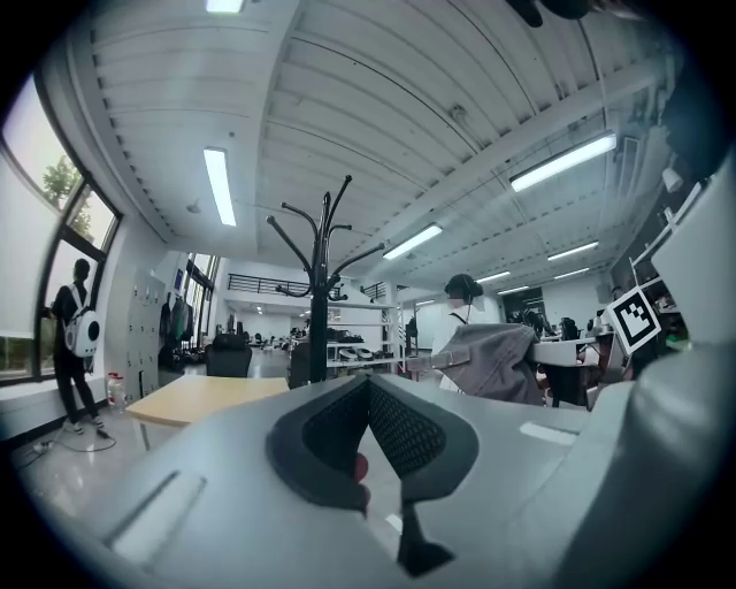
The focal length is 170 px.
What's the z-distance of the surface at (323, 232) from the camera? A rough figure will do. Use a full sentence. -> The surface at (323, 232) is at a depth of 2 feet.
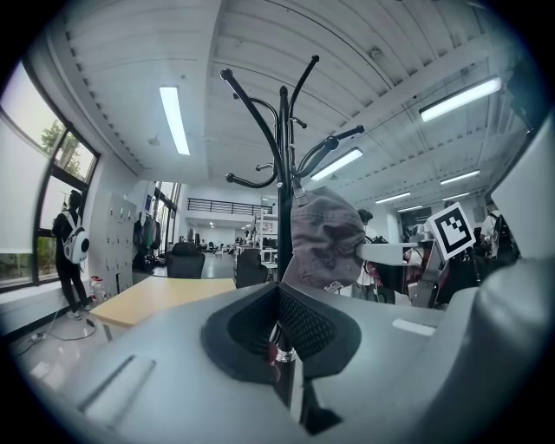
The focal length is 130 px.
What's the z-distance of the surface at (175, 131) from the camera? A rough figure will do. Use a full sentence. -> The surface at (175, 131) is at a depth of 4 feet.
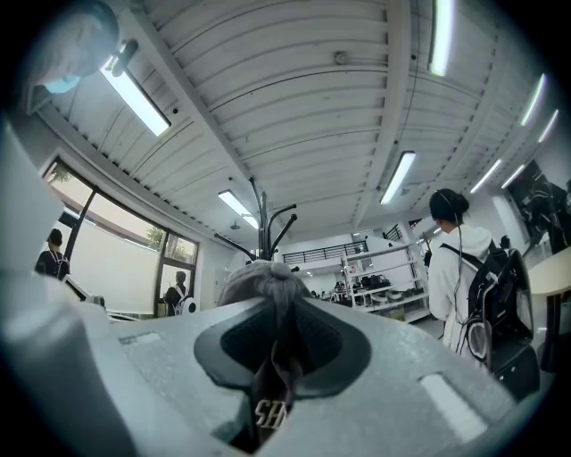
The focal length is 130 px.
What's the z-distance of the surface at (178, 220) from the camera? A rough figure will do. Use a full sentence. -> The surface at (178, 220) is at a depth of 8 feet.
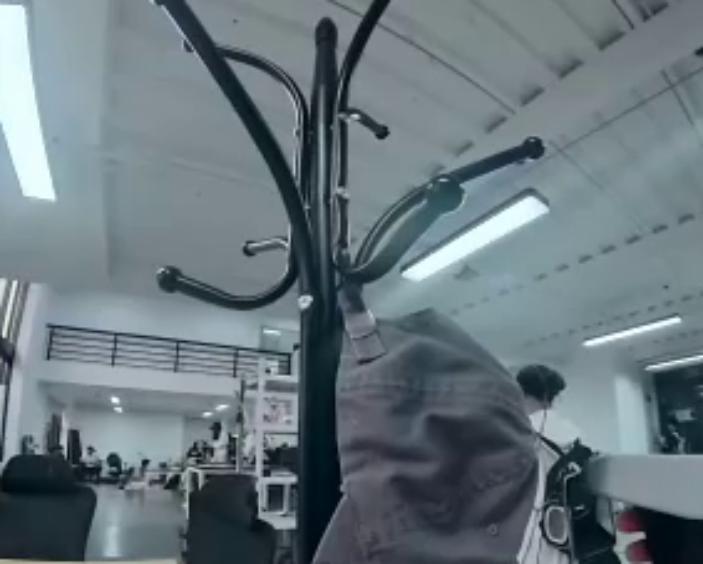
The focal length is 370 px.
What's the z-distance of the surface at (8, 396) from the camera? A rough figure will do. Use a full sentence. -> The surface at (8, 396) is at a depth of 14 feet.
